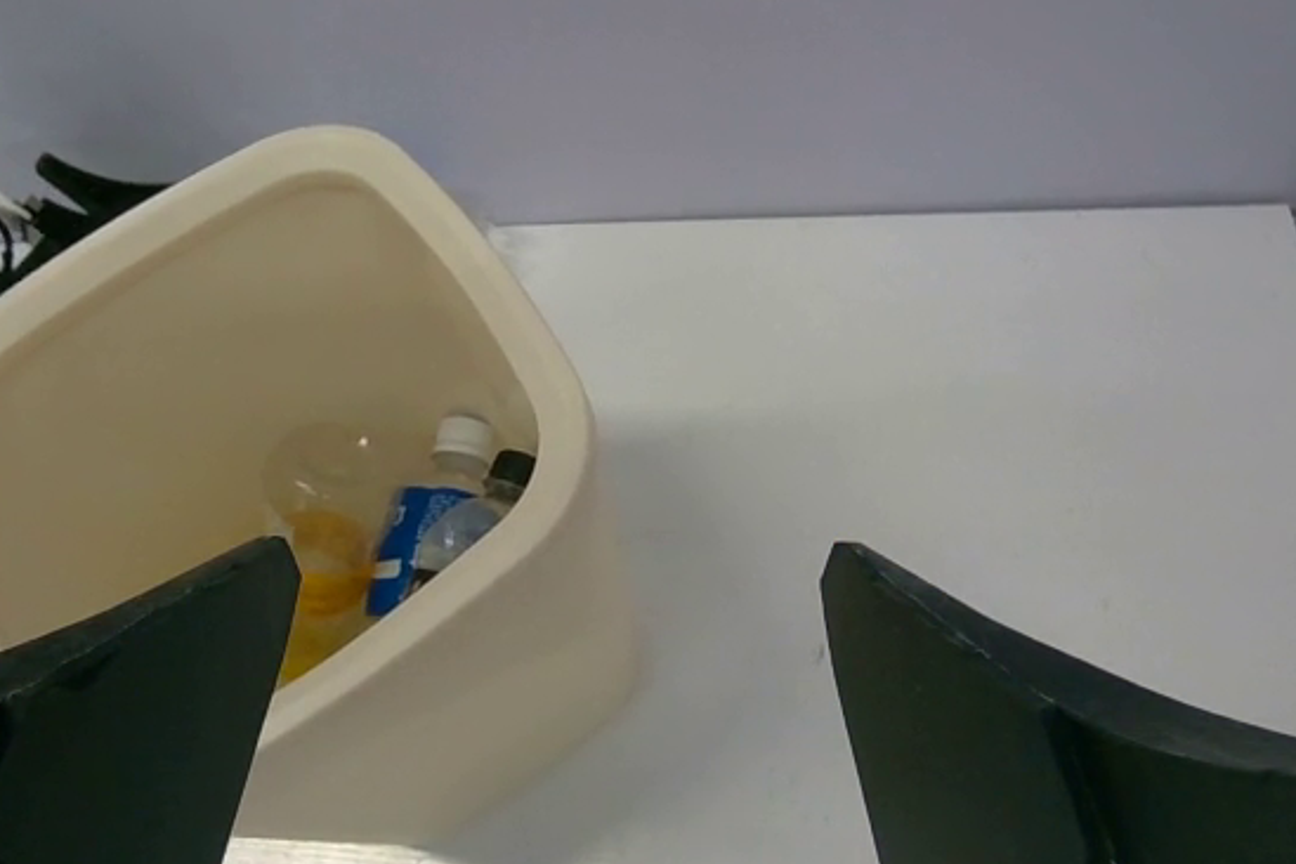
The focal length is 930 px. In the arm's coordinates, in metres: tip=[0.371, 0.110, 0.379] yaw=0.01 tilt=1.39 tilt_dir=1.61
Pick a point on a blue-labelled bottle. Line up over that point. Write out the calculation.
Blue-labelled bottle: pixel (433, 518)
Where the gripper would land: (710, 840)
Error right in the picture: about -0.125 m
Error up in the picture: about 0.141 m
Picture right, in the arm's axes = (cos(yaw), sin(yaw)) = (cos(0.01), sin(0.01)) = (1.000, 0.010)
Picture up, in the arm's axes = (-sin(yaw), cos(yaw)) = (-0.010, 1.000)
Move = error right * picture right + error up * picture up = -0.125 * (1.000, 0.010) + 0.141 * (-0.010, 1.000) = (-0.126, 0.140) m
Goal = tip + move = (0.371, 0.110) + (-0.126, 0.140) = (0.245, 0.250) m
Length of the move = sqrt((-0.126)^2 + 0.140^2) = 0.188 m
Lined up to begin with (within 0.02 m)? 0.188 >= 0.02, so no
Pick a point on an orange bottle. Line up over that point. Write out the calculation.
Orange bottle: pixel (317, 560)
Where the gripper would land: (710, 840)
Error right in the picture: about -0.181 m
Error up in the picture: about 0.120 m
Picture right, in the arm's axes = (cos(yaw), sin(yaw)) = (cos(0.01), sin(0.01)) = (1.000, 0.010)
Picture up, in the arm's axes = (-sin(yaw), cos(yaw)) = (-0.010, 1.000)
Move = error right * picture right + error up * picture up = -0.181 * (1.000, 0.010) + 0.120 * (-0.010, 1.000) = (-0.182, 0.118) m
Goal = tip + move = (0.371, 0.110) + (-0.182, 0.118) = (0.189, 0.228) m
Length of the move = sqrt((-0.182)^2 + 0.118^2) = 0.217 m
Lined up to begin with (within 0.02 m)? 0.217 >= 0.02, so no
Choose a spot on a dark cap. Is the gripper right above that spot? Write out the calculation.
Dark cap: pixel (508, 468)
Where the gripper would land: (710, 840)
Error right in the picture: about -0.079 m
Error up in the picture: about 0.154 m
Picture right, in the arm's axes = (cos(yaw), sin(yaw)) = (cos(0.01), sin(0.01)) = (1.000, 0.010)
Picture up, in the arm's axes = (-sin(yaw), cos(yaw)) = (-0.010, 1.000)
Move = error right * picture right + error up * picture up = -0.079 * (1.000, 0.010) + 0.154 * (-0.010, 1.000) = (-0.081, 0.153) m
Goal = tip + move = (0.371, 0.110) + (-0.081, 0.153) = (0.290, 0.263) m
Length of the move = sqrt((-0.081)^2 + 0.153^2) = 0.173 m
Lined up (within 0.02 m)? 0.173 >= 0.02, so no
